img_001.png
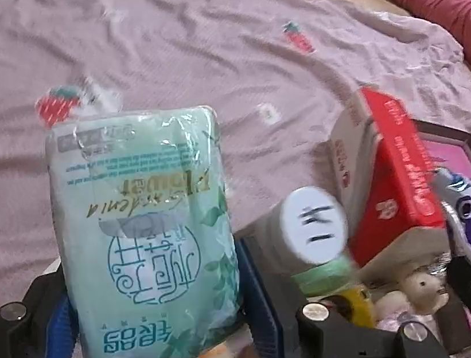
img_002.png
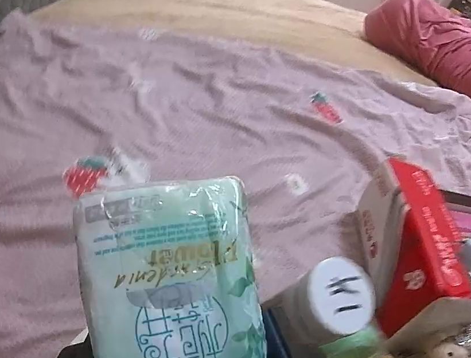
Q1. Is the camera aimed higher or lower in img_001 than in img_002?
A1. Lower

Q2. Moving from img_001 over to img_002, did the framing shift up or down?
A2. Up

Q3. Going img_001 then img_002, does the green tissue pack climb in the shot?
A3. No

